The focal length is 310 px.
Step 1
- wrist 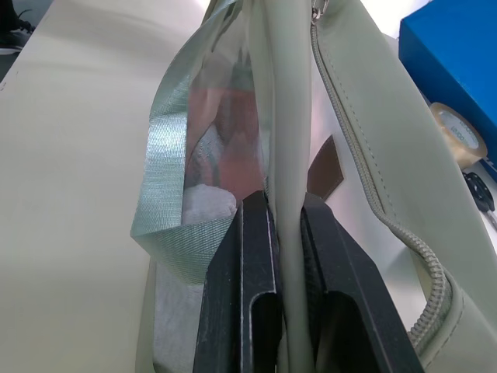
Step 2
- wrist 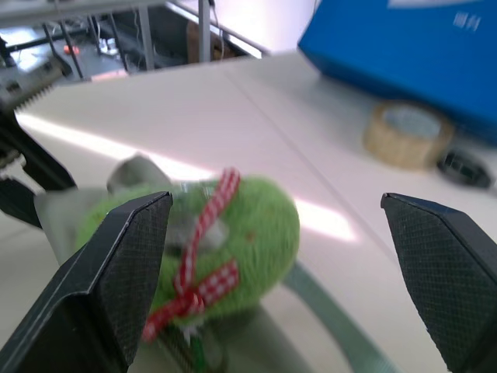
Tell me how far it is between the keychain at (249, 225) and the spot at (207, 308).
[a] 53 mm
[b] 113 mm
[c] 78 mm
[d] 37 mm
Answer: d
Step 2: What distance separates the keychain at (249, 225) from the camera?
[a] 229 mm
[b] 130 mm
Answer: b
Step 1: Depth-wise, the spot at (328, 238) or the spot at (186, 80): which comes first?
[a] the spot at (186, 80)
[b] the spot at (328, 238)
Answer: b
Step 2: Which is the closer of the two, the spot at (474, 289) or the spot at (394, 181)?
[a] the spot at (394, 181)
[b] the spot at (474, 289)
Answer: b
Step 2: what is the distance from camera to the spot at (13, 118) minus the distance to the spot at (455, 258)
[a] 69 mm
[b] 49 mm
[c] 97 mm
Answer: c
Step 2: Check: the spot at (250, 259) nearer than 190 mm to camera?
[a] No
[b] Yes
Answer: b
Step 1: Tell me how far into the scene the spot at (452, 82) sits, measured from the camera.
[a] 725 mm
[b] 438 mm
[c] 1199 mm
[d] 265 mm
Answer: b
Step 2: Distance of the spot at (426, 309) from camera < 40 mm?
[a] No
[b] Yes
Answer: a
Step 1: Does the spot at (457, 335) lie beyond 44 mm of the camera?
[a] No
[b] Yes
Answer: b
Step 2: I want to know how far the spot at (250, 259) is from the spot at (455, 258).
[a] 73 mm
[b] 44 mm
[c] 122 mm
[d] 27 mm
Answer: a
